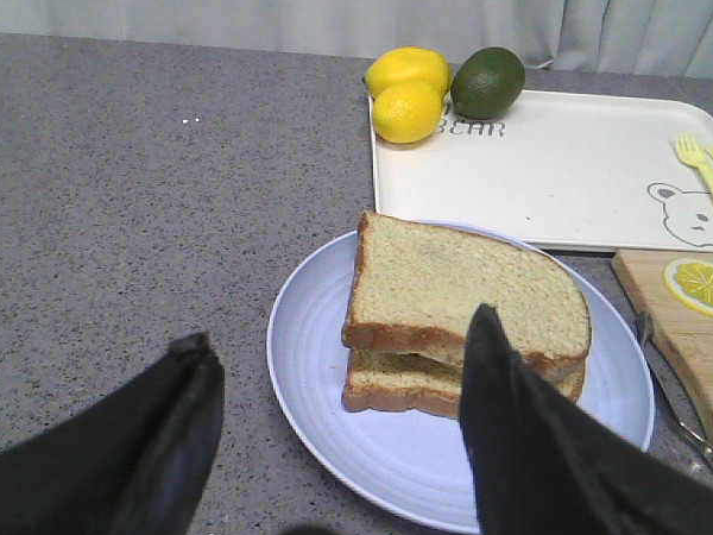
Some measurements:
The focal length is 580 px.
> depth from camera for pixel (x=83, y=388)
0.34 m
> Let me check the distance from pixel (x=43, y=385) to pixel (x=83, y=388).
0.02 m
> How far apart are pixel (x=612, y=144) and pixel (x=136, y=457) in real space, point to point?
0.61 m
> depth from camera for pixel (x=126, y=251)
0.42 m
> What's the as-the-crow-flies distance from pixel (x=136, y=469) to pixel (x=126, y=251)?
0.37 m
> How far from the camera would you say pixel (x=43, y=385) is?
0.34 m
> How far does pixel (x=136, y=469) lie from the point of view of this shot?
0.08 m
